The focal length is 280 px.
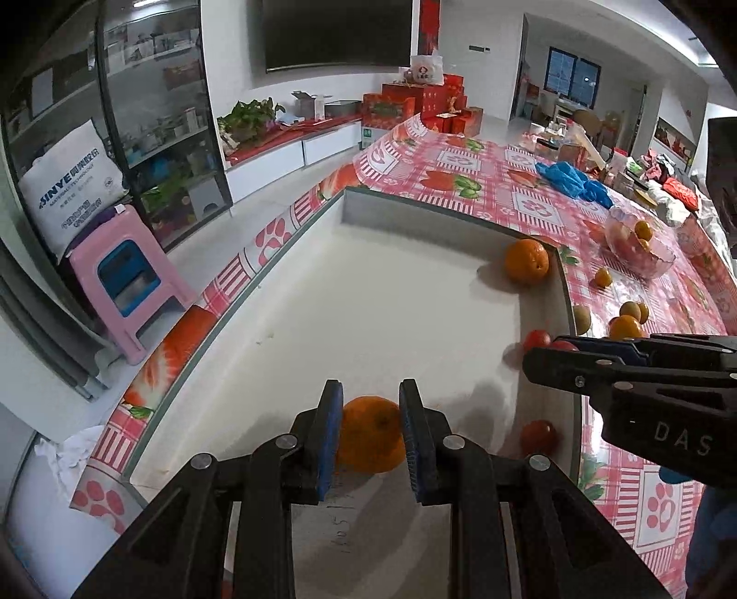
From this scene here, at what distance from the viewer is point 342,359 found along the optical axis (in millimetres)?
178

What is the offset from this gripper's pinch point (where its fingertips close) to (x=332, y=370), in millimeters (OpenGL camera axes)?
(-24, 1, -42)

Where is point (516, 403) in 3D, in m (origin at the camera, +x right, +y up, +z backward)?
(0.092, -0.056, -0.159)

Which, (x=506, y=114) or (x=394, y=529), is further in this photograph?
(x=506, y=114)

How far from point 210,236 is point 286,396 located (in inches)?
53.32

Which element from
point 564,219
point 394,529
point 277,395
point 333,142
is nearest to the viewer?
point 394,529

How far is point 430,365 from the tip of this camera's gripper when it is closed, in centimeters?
6.0

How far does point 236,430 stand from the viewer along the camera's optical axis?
0.143 m

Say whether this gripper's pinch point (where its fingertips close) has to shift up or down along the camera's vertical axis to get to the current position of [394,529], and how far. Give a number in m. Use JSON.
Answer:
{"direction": "down", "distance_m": 0.072}

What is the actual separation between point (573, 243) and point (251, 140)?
1.661 metres

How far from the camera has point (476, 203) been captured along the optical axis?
32.6cm

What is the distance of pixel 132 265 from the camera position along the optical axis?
68.9cm

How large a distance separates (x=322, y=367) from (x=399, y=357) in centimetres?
4.9

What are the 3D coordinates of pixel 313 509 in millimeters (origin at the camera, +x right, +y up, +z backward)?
(-29, -99, -118)

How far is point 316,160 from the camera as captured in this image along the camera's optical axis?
164.3 cm

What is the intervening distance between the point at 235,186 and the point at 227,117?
0.450 metres

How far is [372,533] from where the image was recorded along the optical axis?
11.1cm

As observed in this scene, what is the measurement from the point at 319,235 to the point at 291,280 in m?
0.051

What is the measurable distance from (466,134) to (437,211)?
2667mm

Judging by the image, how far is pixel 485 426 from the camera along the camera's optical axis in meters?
0.150

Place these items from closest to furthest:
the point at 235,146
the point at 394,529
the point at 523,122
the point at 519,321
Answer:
the point at 394,529
the point at 519,321
the point at 235,146
the point at 523,122

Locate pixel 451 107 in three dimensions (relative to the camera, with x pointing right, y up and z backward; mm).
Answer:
(790, 2043, -2163)

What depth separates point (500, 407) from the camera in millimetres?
157

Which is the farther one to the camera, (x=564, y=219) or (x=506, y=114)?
(x=506, y=114)

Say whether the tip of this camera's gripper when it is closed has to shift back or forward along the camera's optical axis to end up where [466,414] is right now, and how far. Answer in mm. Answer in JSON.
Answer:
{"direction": "forward", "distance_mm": 24}

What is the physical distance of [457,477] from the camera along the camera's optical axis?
0.219 ft
